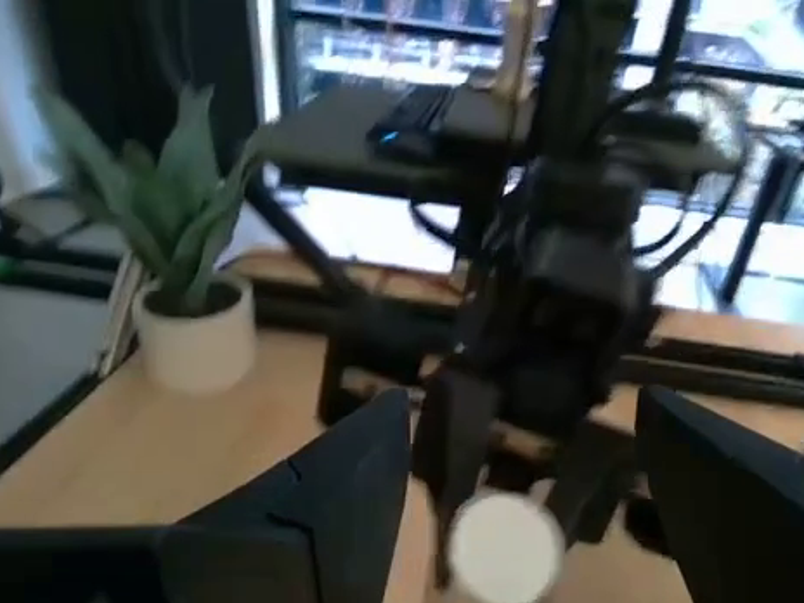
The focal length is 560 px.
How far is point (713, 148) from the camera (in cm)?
90.9
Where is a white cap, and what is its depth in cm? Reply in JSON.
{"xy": [505, 534], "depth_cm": 13.7}
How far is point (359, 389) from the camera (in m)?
0.248
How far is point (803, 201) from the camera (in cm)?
330.0
